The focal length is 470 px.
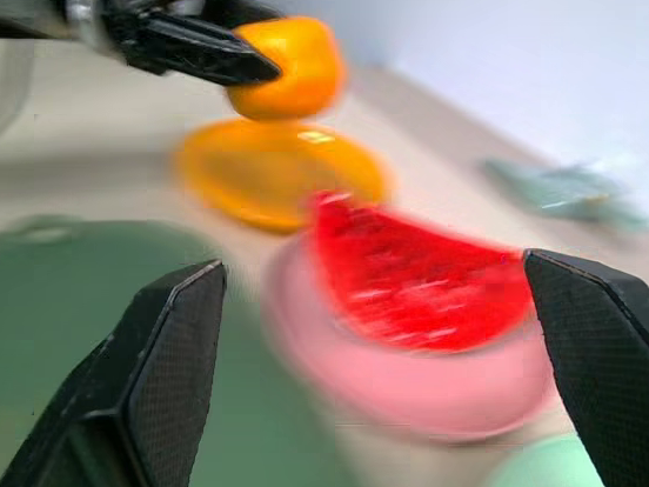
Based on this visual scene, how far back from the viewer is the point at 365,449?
22.8 centimetres

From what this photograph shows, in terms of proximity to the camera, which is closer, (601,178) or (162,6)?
(162,6)

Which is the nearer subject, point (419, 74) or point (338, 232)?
point (338, 232)

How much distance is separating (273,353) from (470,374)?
12.0cm

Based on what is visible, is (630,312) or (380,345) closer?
(630,312)

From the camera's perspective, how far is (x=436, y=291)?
292 mm

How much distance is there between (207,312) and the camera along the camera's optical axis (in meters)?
0.09

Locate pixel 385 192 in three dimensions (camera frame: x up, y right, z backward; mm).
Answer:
(49, 58, -447)

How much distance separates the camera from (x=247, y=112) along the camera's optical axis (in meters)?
0.29

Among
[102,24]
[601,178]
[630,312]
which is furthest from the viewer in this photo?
[601,178]

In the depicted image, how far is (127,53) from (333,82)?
0.395 ft

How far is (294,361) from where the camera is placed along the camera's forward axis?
266mm

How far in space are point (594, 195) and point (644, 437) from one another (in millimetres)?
543

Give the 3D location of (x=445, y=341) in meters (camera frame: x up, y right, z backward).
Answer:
(-0.063, 0.077, -0.296)

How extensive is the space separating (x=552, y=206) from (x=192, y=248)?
15.42 inches

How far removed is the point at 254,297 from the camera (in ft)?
1.00

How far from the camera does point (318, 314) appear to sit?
299 mm

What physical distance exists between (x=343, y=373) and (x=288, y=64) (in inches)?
7.11

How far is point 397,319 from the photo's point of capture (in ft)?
0.96

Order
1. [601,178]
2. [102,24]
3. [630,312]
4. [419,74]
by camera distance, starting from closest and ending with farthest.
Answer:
1. [630,312]
2. [102,24]
3. [601,178]
4. [419,74]

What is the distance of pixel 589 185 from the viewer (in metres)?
0.55

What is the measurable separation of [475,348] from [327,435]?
12.2 centimetres

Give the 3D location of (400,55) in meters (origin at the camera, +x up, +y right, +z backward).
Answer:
(0.336, 0.136, -0.827)
